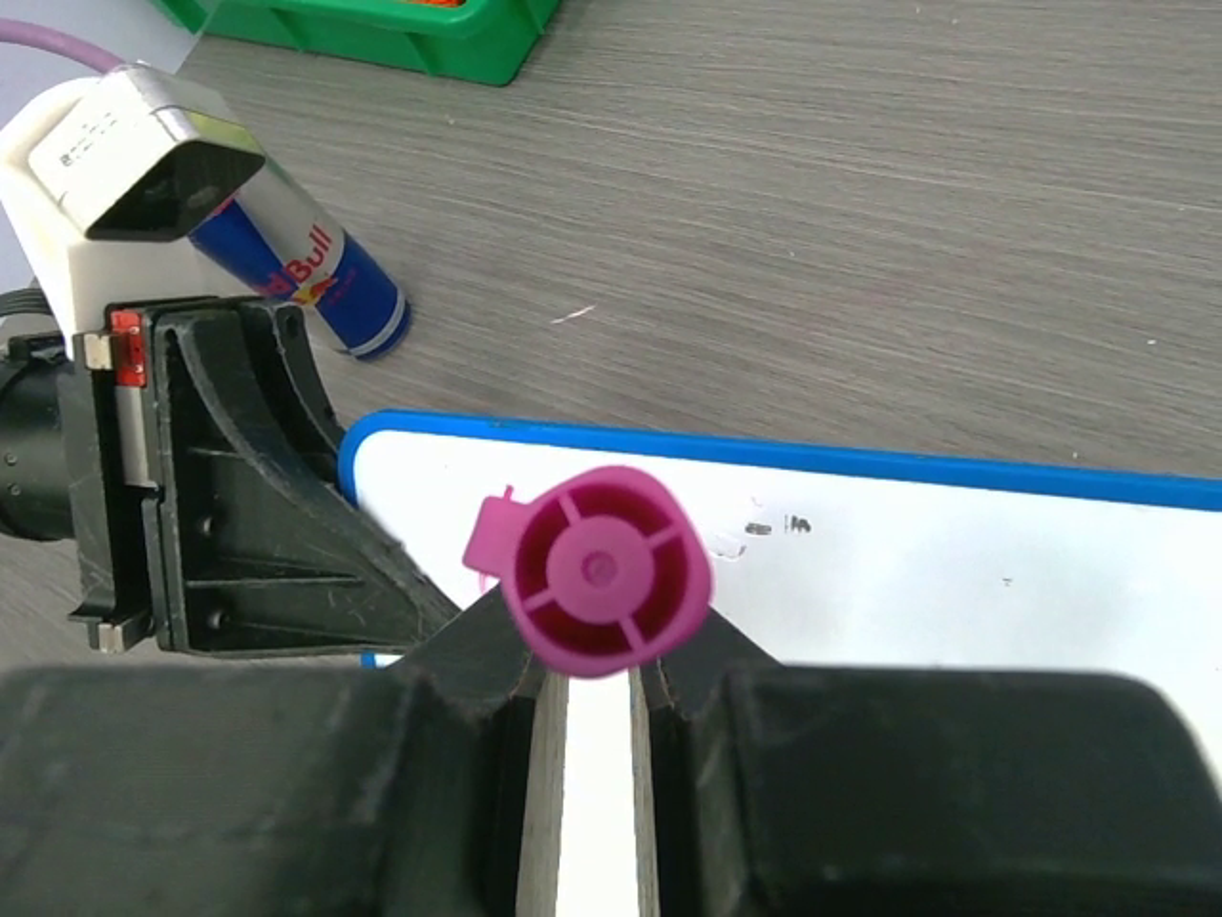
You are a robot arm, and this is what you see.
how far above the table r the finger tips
approx. 17.7 cm
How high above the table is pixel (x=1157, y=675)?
approx. 12.1 cm
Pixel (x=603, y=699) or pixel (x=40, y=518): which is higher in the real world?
pixel (x=40, y=518)
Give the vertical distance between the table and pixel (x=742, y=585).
approx. 12.3 cm
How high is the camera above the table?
approx. 31.6 cm
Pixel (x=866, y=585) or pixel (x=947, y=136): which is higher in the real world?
pixel (x=866, y=585)
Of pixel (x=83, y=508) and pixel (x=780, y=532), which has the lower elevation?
pixel (x=780, y=532)
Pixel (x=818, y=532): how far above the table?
approx. 13.3 cm
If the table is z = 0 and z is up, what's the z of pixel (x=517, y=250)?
approx. 0.0 cm
